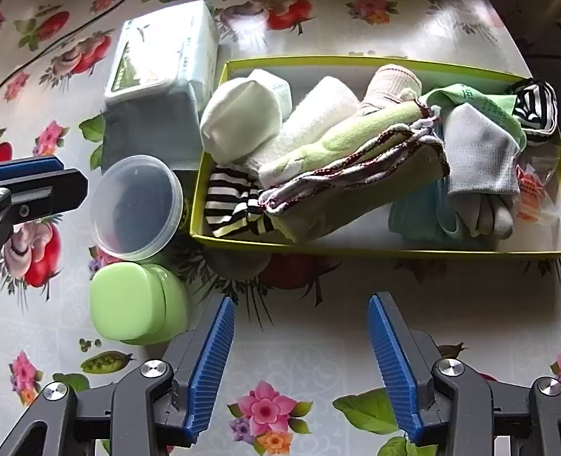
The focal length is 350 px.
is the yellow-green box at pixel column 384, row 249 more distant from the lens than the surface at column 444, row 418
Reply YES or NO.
YES
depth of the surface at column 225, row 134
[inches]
About 8.8 in
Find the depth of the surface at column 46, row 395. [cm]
About 6.7 cm
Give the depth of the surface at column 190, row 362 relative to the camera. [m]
About 0.086 m
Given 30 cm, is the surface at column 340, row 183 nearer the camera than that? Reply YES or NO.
YES
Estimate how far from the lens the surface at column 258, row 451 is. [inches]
About 8.3 in
